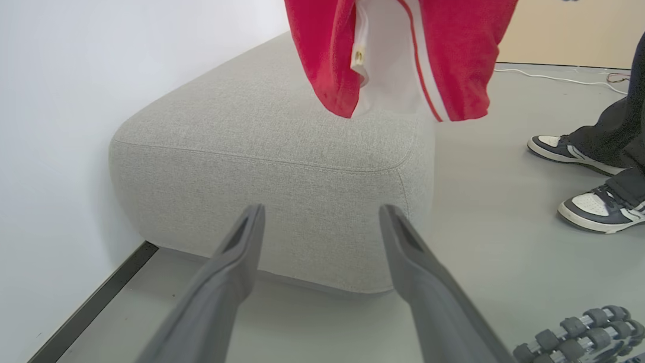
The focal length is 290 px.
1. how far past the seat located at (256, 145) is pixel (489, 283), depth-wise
About 18.3 centimetres
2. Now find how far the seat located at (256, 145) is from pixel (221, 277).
About 34.8 centimetres
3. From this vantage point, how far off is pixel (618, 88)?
About 132.3 centimetres
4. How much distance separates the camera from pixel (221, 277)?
About 7.1 centimetres
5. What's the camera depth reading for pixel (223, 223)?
About 45.8 centimetres
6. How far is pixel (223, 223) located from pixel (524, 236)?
About 66.2 centimetres
